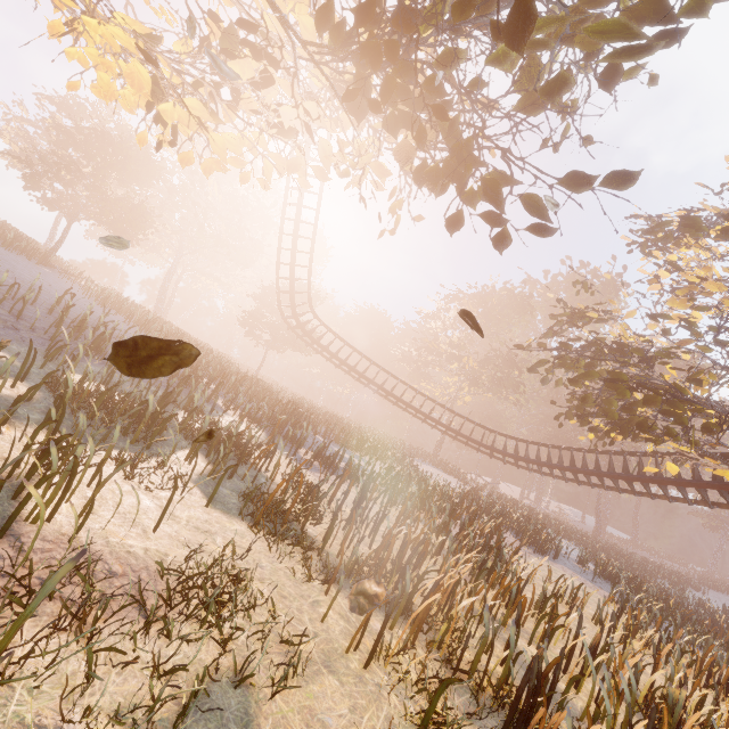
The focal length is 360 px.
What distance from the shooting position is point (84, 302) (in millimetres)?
18828

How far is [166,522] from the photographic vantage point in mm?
5453

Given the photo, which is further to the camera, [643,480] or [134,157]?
[134,157]

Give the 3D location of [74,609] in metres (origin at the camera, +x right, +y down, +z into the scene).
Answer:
(-2.68, 2.27, 3.37)

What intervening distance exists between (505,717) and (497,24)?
7754 mm

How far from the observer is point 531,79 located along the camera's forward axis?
4.56m

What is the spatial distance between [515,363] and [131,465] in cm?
4068

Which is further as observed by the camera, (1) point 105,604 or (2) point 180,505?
(2) point 180,505

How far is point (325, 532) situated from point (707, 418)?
20.0 meters

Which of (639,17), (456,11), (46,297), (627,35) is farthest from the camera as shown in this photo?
(46,297)

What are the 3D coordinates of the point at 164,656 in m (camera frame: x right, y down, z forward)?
(-1.86, 2.72, 3.40)

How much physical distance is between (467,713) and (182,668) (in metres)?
3.73

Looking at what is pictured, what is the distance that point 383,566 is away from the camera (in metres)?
6.61

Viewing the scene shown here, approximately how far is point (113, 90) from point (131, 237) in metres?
28.8

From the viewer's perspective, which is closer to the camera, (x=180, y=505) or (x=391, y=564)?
(x=180, y=505)

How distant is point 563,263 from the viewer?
199ft

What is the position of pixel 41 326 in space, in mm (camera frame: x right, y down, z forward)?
(-9420, -1113, 10633)

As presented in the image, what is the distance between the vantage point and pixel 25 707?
2490 mm

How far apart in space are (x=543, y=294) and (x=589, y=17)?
64.1m

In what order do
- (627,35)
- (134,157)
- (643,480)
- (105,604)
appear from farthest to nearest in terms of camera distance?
(134,157), (643,480), (105,604), (627,35)

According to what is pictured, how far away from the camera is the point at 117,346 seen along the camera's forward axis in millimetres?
1746

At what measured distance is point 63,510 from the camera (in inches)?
178

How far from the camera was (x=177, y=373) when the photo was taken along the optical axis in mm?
12469
